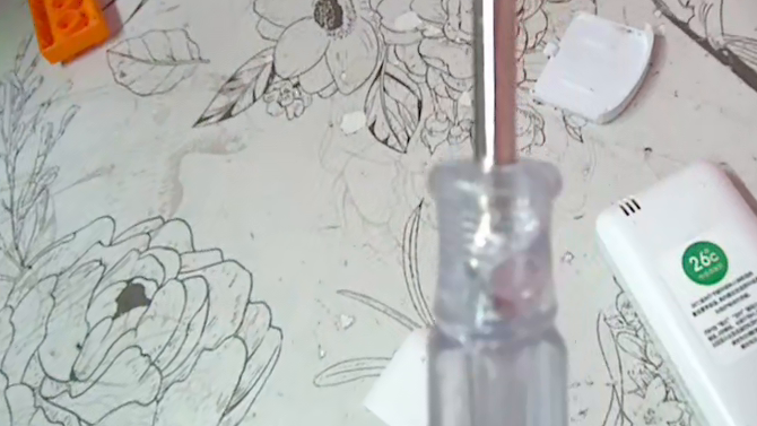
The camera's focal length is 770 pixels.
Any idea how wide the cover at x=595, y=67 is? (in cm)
The cover at x=595, y=67: about 4.3 centimeters.
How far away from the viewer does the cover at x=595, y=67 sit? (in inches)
Approximately 13.3 inches.
